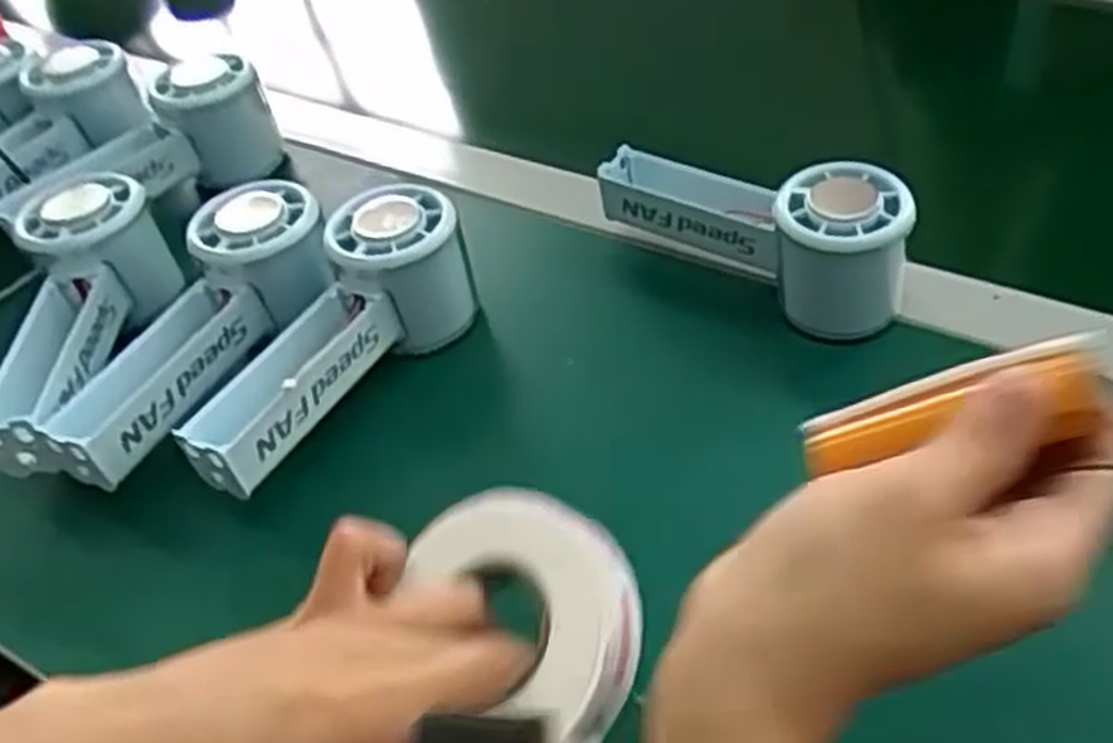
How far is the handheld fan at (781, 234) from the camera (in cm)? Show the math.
Edges: (602, 206), (915, 226)
True size ~ 14.6 cm
Size in pixels = sqrt((915 - 602)**2 + (226 - 206)**2) = 314 px
Focal length ~ 990 px
Depth = focal length * true size / size in pixels = 990 * 14.6 / 314 = 46.0 cm
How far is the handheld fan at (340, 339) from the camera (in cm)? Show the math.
Edges: (174, 437), (459, 222)
True size ~ 15.4 cm
Size in pixels = sqrt((459 - 174)**2 + (437 - 222)**2) = 357 px
Depth = focal length * true size / size in pixels = 990 * 15.4 / 357 = 42.7 cm
